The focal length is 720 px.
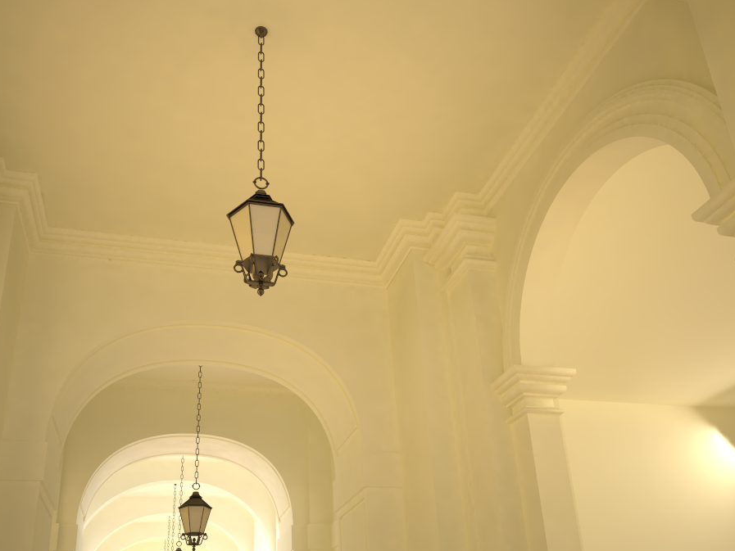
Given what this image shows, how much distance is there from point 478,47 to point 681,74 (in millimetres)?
1826

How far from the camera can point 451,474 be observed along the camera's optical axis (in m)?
7.59

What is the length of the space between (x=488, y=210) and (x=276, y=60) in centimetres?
307

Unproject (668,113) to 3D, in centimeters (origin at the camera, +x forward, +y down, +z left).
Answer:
(554, -118, -222)

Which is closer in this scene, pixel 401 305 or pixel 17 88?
pixel 17 88

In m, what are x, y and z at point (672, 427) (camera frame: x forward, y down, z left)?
(15.59, 3.34, -6.71)

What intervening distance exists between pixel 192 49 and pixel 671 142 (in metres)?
4.01

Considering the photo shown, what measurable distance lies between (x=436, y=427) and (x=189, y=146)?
3.96m

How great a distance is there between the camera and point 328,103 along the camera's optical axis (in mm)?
7175

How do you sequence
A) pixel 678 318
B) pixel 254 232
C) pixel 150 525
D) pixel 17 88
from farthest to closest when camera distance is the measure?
pixel 150 525 → pixel 678 318 → pixel 17 88 → pixel 254 232

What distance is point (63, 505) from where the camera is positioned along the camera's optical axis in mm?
11297

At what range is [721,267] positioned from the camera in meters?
10.6

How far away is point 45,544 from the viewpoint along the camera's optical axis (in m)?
7.90

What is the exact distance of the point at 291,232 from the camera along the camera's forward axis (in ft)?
29.5

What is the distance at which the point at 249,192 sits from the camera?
8.28m

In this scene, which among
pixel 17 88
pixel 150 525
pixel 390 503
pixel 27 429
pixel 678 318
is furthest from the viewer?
pixel 150 525

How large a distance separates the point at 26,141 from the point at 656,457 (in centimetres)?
1338

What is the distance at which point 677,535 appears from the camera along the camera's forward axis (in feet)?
46.8

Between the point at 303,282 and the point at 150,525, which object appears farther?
the point at 150,525

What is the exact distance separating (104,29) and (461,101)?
3.27 m

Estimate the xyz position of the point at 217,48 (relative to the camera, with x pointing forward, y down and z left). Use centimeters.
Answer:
(653, -194, 130)

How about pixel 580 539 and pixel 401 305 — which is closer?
pixel 580 539

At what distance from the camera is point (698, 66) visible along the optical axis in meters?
5.40
